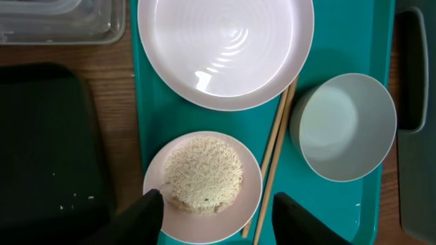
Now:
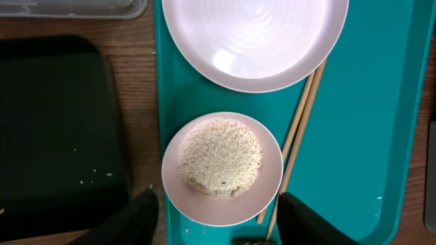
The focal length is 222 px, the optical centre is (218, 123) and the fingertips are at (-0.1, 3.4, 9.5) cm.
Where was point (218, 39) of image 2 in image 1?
[195, 60]
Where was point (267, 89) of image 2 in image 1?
[244, 107]
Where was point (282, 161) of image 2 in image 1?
[261, 175]
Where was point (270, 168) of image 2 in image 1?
[251, 182]
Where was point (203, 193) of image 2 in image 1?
[186, 211]
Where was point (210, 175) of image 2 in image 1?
[192, 192]
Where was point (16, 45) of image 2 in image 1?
out of view
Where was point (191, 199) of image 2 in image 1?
[174, 218]
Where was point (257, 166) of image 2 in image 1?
[238, 181]
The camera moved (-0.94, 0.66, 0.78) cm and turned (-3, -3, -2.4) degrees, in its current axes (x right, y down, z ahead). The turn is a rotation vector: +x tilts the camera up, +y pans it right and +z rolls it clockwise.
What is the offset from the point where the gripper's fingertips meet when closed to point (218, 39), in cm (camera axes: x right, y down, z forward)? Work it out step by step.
In image 1: (195, 60)
Lens distortion: small
With the camera's turn undone = (195, 60) rotated by (3, 3, 2.4) degrees = (209, 47)
Parallax in x = 209 - 218 = -9 px, too small to triangulate
Depth ≈ 23.2 cm
Right of the camera = (x - centre x) × depth / focal length = (218 - 218) × 23.2 / 222 = 0.0 cm
Down from the camera = (y - centre y) × depth / focal length = (39 - 123) × 23.2 / 222 = -8.8 cm
From the fingertips = (right, down, depth) - fingertips = (0.0, -8.8, 23.2) - (-0.1, 3.4, 9.5) = (0.1, -12.2, 13.7) cm
Between the fingers? no
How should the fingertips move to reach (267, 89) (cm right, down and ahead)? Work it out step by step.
In image 1: (244, 107)
Lens distortion: small
With the camera's turn undone = (244, 107) rotated by (3, 3, 2.4) degrees = (257, 96)
Parallax in x = 257 - 267 = -10 px
Pixels from centre = 257 - 218 = 39 px
Depth = (focal length × move right - pixels from centre × move ahead) / parallax = (222 × (-0.94) - 39 × 0.78) / (-10) = (-208.68 - 30.42) / (-10) = -239.1 / (-10) = 23.9 cm
Right of the camera = (x - centre x) × depth / focal length = (267 - 218) × 23.9 / 222 = 5.3 cm
Down from the camera = (y - centre y) × depth / focal length = (89 - 123) × 23.9 / 222 = -3.7 cm
From the fingertips = (right, down, depth) - fingertips = (5.3, -3.7, 23.9) - (-0.1, 3.4, 9.5) = (5.4, -7.1, 14.4) cm
Between the fingers? no
